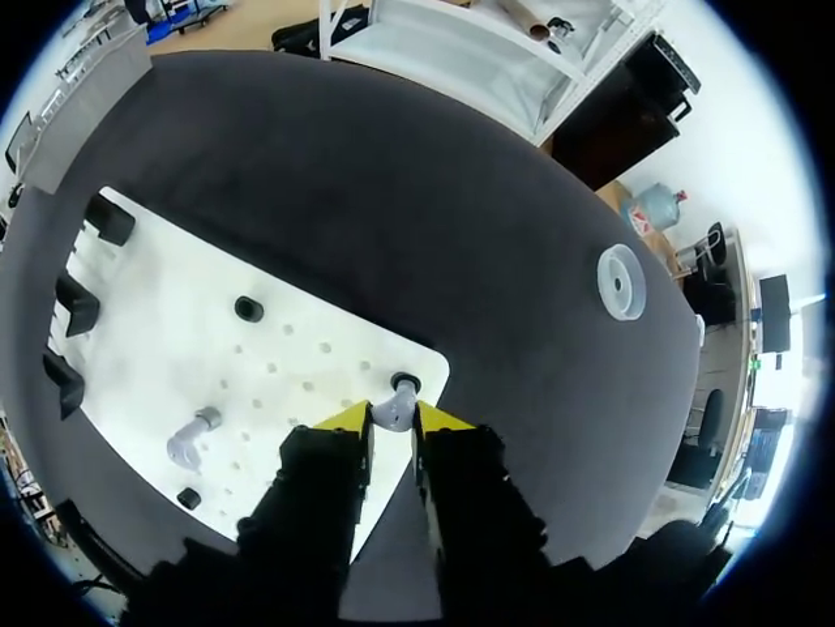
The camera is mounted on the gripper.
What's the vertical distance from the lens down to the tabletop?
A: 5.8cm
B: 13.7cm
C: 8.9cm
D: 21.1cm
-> B
